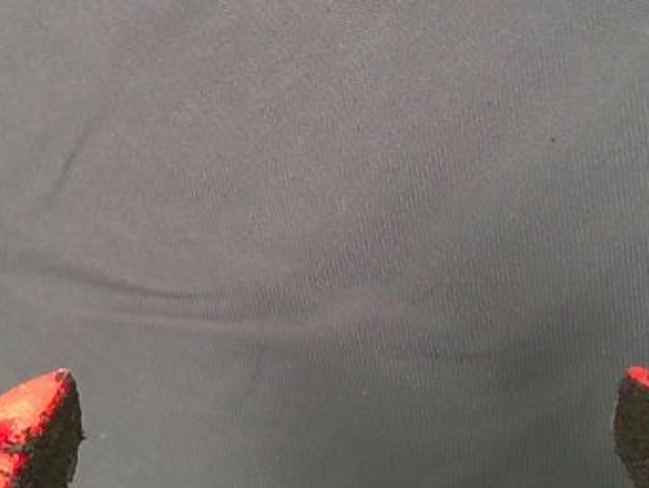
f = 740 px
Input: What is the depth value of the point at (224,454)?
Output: 21 centimeters
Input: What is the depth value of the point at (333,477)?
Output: 21 centimeters
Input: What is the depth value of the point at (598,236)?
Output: 19 centimeters
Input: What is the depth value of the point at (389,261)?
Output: 20 centimeters
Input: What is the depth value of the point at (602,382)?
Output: 20 centimeters
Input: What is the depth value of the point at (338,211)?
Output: 19 centimeters
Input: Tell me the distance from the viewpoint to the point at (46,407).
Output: 8 centimeters
